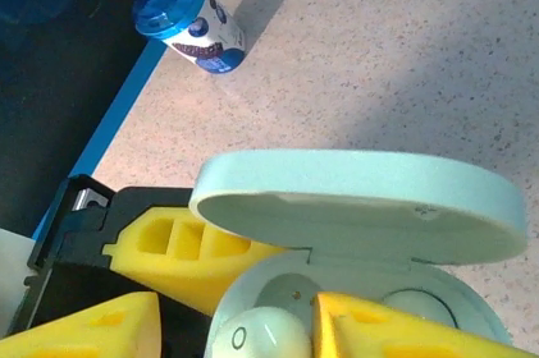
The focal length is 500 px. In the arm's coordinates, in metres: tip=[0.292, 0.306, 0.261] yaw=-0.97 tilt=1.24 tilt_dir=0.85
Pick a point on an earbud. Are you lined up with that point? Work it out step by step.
Earbud: at (260, 348)
Going straight down, the gripper lands at: (244, 322)
Error right in the image ≈ 0.002 m
Error up in the image ≈ -0.005 m
Image right, in the arm's axes = (cos(yaw), sin(yaw)) = (cos(-0.97), sin(-0.97)) = (0.565, -0.825)
Image up, in the arm's axes = (-sin(yaw), cos(yaw)) = (0.825, 0.565)
Move = error right × image right + error up × image up = 0.002 × (0.565, -0.825) + (-0.005) × (0.825, 0.565) = (-0.003, -0.004) m
New position = tip + move = (0.292, 0.306) + (-0.003, -0.004) = (0.289, 0.302) m
Length of the move = √((-0.003)² + (-0.004)²) = 0.005 m
Lined up (within 0.02 m)? 0.005 < 0.02, so yes
